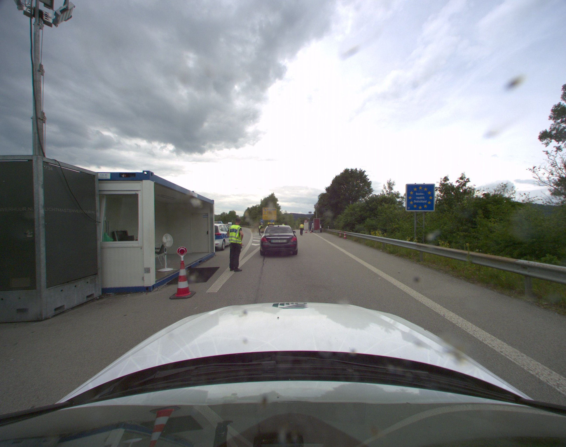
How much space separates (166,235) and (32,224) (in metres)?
3.09

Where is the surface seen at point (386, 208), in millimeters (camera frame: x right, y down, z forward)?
(10210, -1413, 21677)

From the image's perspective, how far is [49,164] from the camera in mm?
3651

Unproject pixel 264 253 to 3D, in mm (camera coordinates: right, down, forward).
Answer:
(-1099, 1502, 10194)

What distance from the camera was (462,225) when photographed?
11.4 metres

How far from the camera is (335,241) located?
1857cm

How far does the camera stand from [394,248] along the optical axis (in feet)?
35.7

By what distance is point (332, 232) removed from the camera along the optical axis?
3335 centimetres

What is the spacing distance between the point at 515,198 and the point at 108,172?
17445 mm

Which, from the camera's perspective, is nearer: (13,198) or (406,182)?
(13,198)

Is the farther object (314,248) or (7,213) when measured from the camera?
(314,248)

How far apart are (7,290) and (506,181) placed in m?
18.4

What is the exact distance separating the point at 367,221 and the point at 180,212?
614 inches

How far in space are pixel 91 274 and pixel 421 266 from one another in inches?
369

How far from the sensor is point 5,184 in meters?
3.56

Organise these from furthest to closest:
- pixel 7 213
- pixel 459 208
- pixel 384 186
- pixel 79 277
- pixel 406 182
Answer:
pixel 384 186 > pixel 406 182 > pixel 459 208 > pixel 79 277 > pixel 7 213

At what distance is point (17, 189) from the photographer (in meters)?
3.51

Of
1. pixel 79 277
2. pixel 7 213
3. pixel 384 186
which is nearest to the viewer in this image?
pixel 7 213

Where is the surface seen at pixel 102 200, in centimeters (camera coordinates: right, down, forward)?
(-432, -50, 496)

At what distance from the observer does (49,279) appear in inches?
142

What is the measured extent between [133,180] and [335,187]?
37507 millimetres

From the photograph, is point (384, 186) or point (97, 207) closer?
point (97, 207)

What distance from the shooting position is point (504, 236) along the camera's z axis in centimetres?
664
